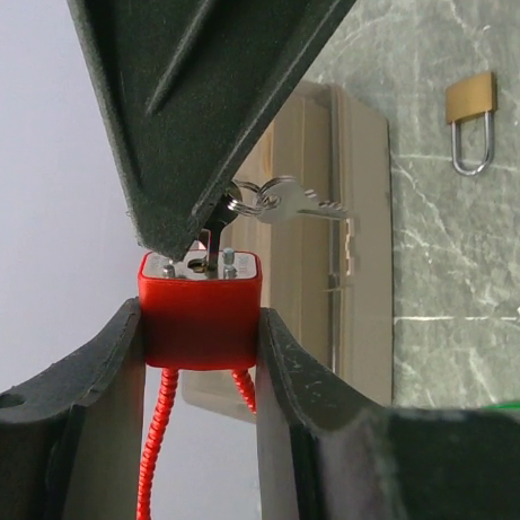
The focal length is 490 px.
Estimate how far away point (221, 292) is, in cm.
12.9
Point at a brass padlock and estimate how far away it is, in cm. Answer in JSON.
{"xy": [470, 94], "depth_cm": 56.0}
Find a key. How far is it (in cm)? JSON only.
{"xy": [288, 201], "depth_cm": 13.9}
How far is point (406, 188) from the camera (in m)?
0.639
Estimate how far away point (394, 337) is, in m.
0.630
